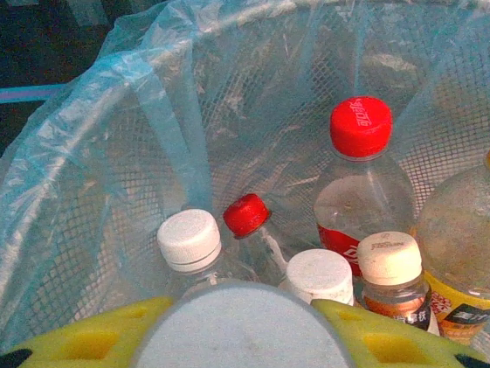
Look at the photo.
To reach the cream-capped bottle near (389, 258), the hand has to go right.
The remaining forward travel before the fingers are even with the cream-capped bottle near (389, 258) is 0.073 metres.
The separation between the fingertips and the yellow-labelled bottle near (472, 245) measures 0.141 metres.
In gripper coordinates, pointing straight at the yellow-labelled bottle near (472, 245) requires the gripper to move down.
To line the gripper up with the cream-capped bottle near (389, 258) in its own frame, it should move 0.076 metres to the right and 0.036 metres down.
